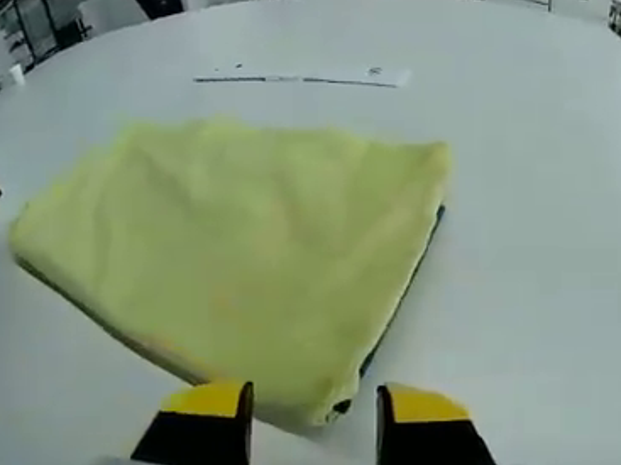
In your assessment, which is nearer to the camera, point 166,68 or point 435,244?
point 435,244

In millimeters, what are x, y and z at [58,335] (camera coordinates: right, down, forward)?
(-173, 73, 194)

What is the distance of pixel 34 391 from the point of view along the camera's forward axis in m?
0.17

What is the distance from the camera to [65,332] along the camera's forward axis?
196 mm

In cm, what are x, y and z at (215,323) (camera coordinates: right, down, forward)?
(-5.2, 5.1, 18.8)

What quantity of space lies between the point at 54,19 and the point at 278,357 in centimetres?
749.9

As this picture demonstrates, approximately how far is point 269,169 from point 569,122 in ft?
0.98

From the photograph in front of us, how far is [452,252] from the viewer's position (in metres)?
0.20

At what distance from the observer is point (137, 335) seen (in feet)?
0.62

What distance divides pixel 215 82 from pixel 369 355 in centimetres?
41.9

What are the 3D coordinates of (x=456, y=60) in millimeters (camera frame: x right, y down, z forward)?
(192, -225, 400)

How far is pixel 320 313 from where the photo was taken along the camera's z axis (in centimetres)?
18.2

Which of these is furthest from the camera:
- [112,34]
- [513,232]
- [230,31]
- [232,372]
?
[112,34]

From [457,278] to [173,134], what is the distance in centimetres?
30.8

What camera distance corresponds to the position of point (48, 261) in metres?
0.24

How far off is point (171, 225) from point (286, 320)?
0.12 m

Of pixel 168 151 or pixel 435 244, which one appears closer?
pixel 435 244

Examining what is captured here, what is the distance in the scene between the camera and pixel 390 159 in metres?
0.26

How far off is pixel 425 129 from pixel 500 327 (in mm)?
192

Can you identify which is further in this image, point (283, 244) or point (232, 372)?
point (283, 244)

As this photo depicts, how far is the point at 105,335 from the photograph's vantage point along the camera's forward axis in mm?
191

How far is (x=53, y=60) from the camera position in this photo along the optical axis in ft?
3.99

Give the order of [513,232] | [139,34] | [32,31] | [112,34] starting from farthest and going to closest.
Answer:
[32,31]
[112,34]
[139,34]
[513,232]
